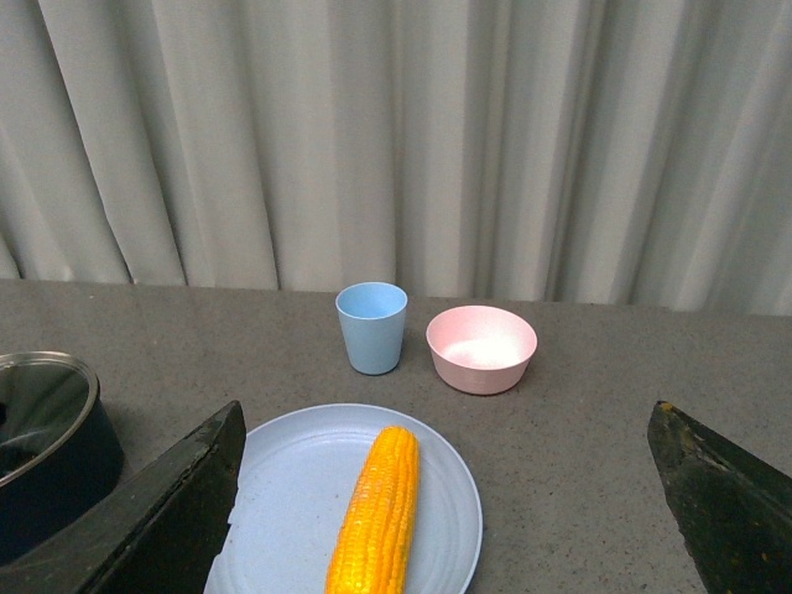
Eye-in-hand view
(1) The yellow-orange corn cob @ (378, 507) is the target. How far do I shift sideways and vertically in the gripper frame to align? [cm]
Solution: left by 2.2; down by 22.8
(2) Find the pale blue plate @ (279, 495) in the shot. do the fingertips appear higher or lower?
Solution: higher
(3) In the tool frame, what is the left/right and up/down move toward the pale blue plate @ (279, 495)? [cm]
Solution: left by 10.7; down by 27.4
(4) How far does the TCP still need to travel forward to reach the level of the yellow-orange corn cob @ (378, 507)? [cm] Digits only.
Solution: 15.1
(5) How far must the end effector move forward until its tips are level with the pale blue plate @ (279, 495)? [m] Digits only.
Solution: 0.198
